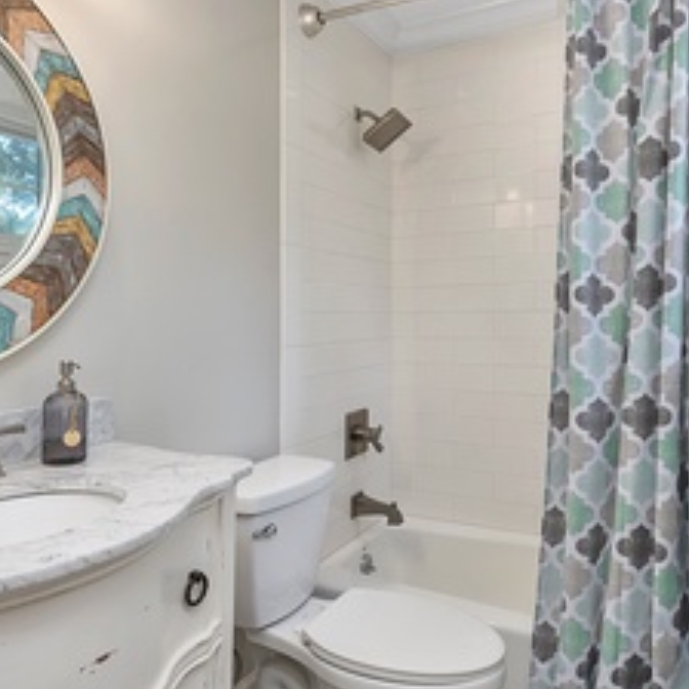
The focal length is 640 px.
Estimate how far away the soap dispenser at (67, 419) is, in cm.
127.0
